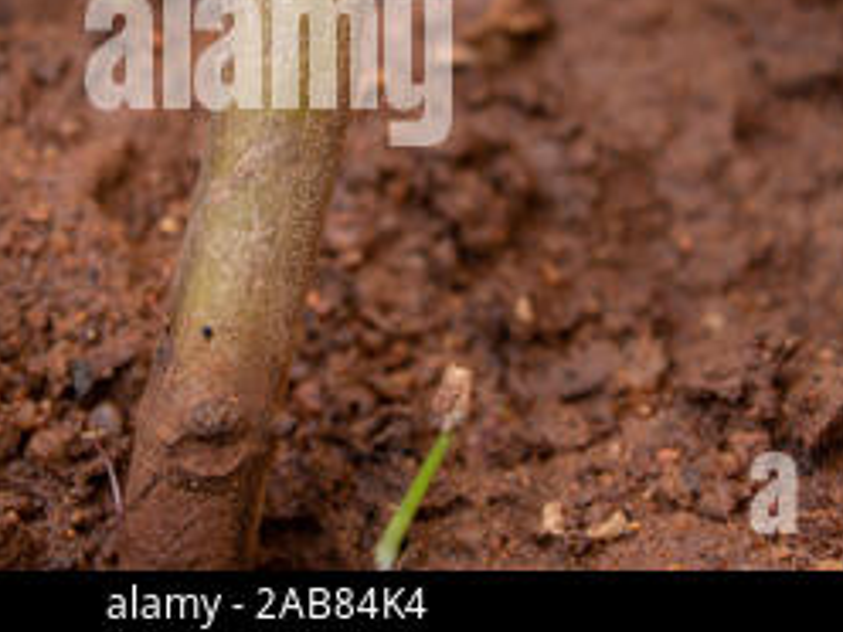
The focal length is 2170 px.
what length is the small green sprout seen at (433, 463)
0.025 m
What depth does the camera see the small green sprout seen at (433, 463) at?
0.243 m
